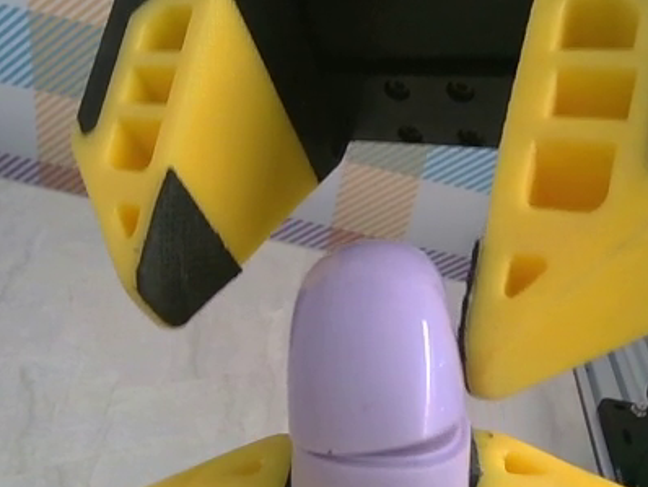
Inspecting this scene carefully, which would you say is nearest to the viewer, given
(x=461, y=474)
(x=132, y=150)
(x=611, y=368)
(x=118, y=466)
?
(x=461, y=474)

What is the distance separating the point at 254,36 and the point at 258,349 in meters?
0.451

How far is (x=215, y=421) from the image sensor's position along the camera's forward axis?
489 millimetres

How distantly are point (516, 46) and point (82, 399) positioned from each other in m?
0.444

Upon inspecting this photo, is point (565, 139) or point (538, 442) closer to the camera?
point (565, 139)

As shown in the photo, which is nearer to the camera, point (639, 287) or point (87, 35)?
point (639, 287)

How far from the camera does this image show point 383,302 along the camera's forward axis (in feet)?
0.226

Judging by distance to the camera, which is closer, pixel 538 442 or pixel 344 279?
pixel 344 279

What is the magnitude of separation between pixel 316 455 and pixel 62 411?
46.2 centimetres

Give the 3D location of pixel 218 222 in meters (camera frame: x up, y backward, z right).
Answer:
(0.004, -0.124, -0.020)

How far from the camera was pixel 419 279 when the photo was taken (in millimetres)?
73

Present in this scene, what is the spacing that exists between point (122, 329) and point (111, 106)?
461 millimetres

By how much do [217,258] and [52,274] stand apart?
0.522 m

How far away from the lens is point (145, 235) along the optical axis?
10.8cm

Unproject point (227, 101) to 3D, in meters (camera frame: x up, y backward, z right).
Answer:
(0.027, -0.124, -0.018)

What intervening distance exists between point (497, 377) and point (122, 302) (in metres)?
0.535

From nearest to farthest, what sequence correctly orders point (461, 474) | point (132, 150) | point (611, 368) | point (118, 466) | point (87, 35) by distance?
point (461, 474), point (132, 150), point (118, 466), point (611, 368), point (87, 35)

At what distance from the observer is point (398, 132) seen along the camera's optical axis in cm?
16.6

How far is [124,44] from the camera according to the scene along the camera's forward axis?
125 millimetres

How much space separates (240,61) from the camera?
0.416 ft

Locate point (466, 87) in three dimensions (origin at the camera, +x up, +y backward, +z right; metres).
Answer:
(0.036, -0.145, 0.033)

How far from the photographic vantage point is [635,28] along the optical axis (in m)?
0.084

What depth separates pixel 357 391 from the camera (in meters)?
0.064
